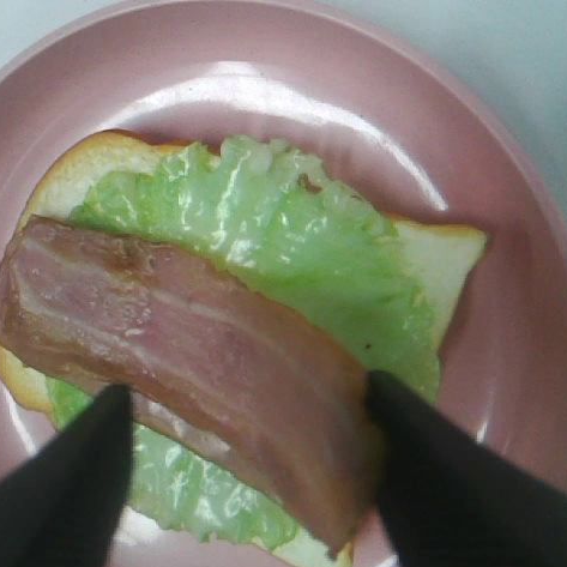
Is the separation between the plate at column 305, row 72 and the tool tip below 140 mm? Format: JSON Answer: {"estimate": true}
